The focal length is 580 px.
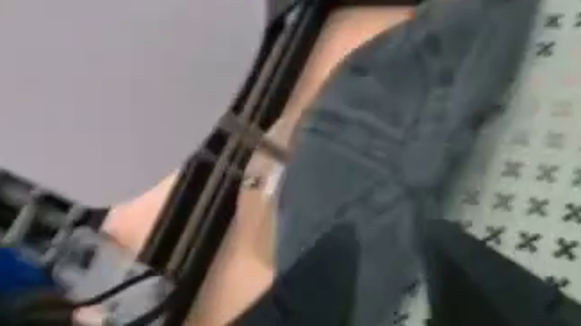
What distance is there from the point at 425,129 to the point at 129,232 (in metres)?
0.440

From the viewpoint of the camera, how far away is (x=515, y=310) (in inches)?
2.67

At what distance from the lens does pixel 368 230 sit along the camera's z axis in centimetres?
21.3

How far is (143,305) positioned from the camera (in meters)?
0.498

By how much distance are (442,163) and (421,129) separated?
17mm

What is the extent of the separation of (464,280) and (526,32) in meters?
0.156

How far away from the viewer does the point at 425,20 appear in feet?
0.738

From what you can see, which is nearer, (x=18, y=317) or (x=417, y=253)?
(x=417, y=253)

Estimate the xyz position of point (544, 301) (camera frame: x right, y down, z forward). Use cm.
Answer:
(3.2, 1.7, 7.0)

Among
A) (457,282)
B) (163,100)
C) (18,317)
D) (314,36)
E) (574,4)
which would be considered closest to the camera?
(457,282)

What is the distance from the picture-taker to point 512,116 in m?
0.199

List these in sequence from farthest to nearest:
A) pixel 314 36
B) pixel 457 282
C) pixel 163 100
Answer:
pixel 314 36 > pixel 163 100 > pixel 457 282

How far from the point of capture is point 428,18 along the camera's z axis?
0.225 meters

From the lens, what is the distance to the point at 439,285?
9.2 cm

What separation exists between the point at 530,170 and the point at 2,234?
168.9 centimetres

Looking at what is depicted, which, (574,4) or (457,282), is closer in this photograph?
(457,282)

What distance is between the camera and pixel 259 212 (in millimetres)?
442

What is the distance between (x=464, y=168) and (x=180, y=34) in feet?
0.467

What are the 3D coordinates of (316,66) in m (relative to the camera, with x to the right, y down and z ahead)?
(0.024, -0.086, 0.513)

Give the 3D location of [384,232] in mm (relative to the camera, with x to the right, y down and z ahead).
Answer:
(34, 25, 208)

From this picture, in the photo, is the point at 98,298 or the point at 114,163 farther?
the point at 98,298

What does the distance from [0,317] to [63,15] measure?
0.269 meters

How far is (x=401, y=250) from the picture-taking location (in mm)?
202
